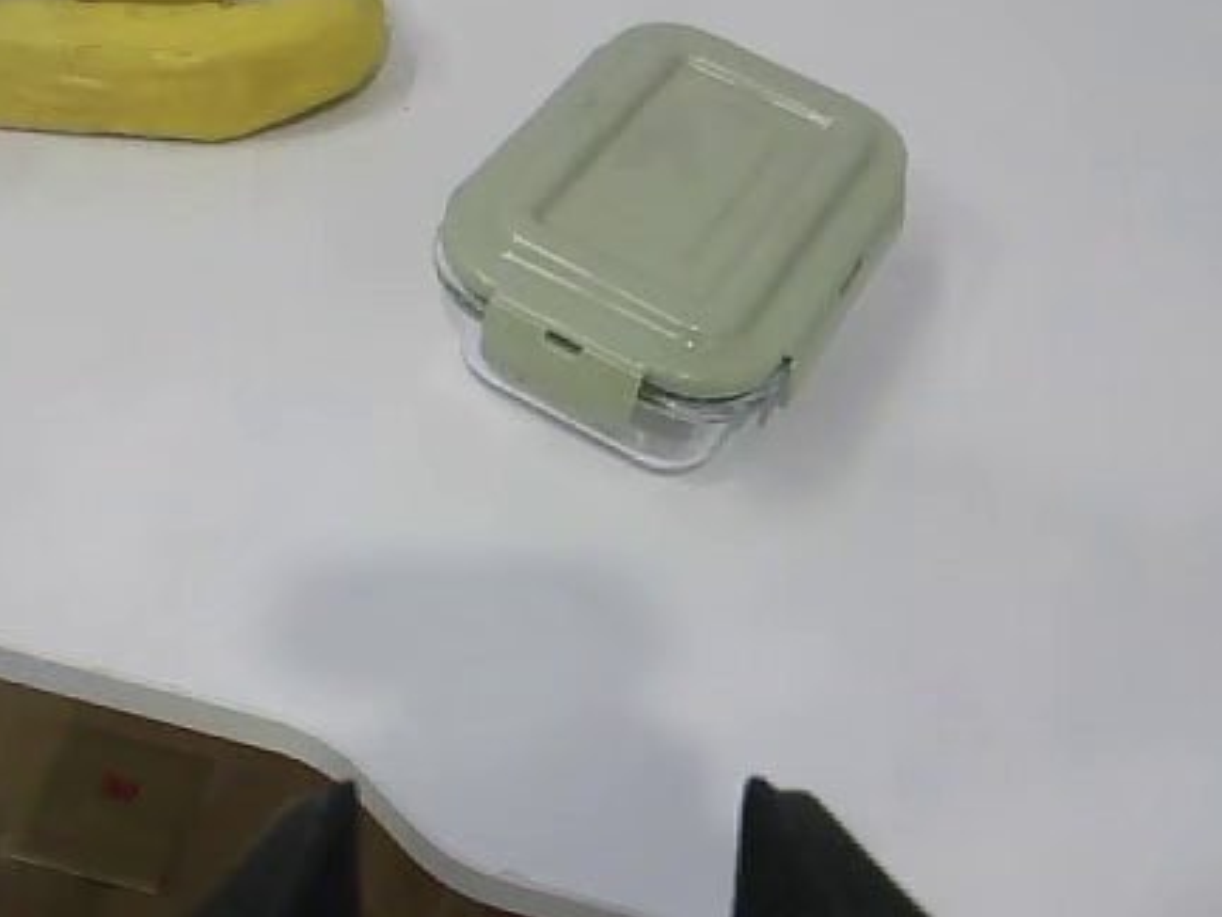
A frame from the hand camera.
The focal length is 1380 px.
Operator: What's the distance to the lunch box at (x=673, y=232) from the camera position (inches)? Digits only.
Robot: 15.1
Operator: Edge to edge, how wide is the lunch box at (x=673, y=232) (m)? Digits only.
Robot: 0.109
